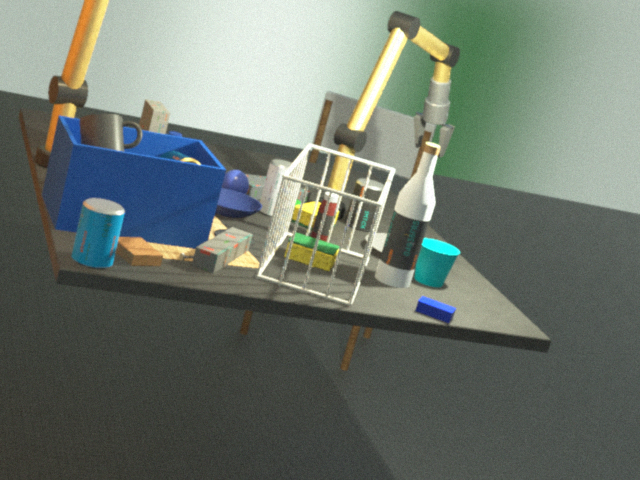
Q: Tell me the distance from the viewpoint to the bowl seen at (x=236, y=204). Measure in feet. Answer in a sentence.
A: The distance between the lens and the bowl seen at (x=236, y=204) is 9.0 feet.
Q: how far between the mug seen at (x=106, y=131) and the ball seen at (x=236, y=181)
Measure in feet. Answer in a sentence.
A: The mug seen at (x=106, y=131) and the ball seen at (x=236, y=181) are 1.7 feet apart.
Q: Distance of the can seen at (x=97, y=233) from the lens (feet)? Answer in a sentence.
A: The can seen at (x=97, y=233) is at a depth of 6.9 feet.
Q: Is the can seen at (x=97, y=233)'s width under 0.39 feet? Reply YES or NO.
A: YES.
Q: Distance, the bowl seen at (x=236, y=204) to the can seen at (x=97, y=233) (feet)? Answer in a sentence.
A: The distance of the bowl seen at (x=236, y=204) from the can seen at (x=97, y=233) is about 2.1 feet.
